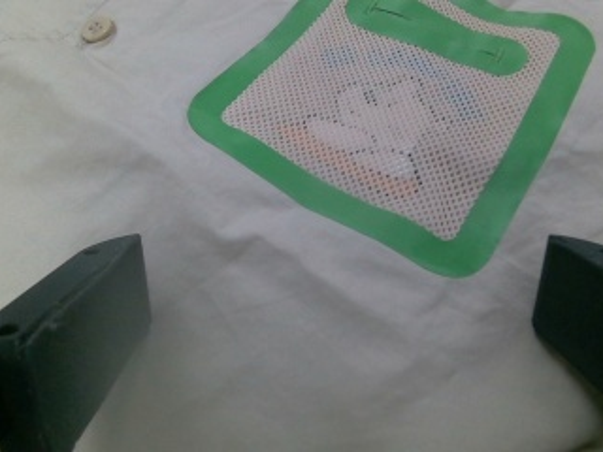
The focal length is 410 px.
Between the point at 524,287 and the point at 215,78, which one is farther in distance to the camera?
the point at 215,78

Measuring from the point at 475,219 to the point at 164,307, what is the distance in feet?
0.253

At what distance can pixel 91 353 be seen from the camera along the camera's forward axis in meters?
0.063

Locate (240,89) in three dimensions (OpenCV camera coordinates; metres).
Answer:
(-0.018, -0.041, 0.122)

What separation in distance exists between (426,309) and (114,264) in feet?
0.212

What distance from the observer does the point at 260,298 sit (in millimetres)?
93

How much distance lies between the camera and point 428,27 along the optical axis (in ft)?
0.429

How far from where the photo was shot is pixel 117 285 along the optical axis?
0.229 feet

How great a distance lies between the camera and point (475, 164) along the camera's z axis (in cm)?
10.7

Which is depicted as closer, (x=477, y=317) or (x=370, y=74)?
(x=477, y=317)

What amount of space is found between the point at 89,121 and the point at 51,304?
0.071 m

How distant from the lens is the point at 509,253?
97 millimetres

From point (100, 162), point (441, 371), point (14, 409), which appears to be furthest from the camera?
point (100, 162)

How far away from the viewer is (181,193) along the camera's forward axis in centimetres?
10.3

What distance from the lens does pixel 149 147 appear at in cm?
10.7

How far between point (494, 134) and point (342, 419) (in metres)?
0.083

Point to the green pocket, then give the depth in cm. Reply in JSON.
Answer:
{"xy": [396, 123], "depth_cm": 11.5}

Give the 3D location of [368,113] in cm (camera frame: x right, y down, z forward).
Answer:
(1.9, -3.2, 11.7)
